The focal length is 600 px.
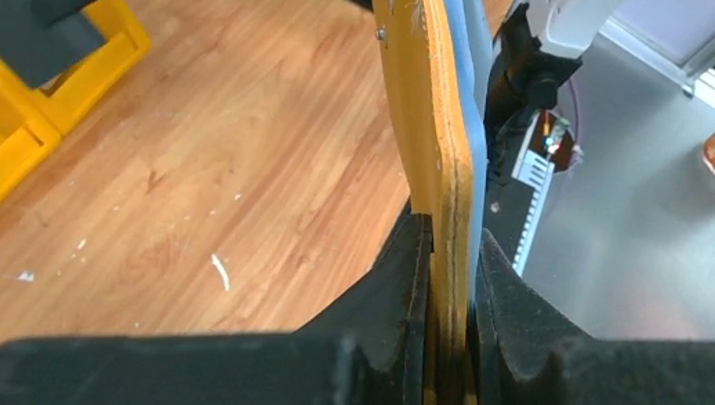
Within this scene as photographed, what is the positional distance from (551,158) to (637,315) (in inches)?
8.05

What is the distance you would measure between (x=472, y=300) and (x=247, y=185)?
0.48 meters

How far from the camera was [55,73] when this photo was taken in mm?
388

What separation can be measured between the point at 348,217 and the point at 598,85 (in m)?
0.43

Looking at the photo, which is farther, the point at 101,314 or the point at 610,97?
the point at 610,97

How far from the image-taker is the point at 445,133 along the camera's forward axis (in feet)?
0.35

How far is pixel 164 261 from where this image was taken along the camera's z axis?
521 mm

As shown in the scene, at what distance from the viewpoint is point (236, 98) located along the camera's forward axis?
1.992 feet

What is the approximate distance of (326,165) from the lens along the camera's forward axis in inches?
23.71

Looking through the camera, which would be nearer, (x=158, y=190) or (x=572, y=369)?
(x=572, y=369)

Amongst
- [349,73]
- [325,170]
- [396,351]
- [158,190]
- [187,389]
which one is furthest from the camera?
[349,73]

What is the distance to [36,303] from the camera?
48.4 centimetres

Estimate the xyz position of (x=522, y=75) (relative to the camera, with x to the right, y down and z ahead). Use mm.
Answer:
(168, -129, 582)

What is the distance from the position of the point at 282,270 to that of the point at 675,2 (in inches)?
26.41

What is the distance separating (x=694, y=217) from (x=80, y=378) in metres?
0.82

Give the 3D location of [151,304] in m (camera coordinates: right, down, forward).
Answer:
(-0.158, 0.079, 0.504)

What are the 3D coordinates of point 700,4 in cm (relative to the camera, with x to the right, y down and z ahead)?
(48.9, -28.2, 76.7)

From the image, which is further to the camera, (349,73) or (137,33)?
(349,73)

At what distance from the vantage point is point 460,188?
0.335ft

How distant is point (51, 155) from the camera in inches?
21.04

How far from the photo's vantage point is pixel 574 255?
2.093ft

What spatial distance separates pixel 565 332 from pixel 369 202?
1.689 ft

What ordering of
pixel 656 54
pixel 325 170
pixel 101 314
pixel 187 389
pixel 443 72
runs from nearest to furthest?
pixel 187 389, pixel 443 72, pixel 101 314, pixel 325 170, pixel 656 54
